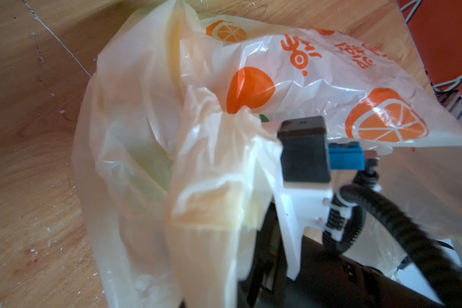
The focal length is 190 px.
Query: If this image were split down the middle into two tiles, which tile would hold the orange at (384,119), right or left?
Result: right
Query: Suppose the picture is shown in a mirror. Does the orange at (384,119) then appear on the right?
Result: no
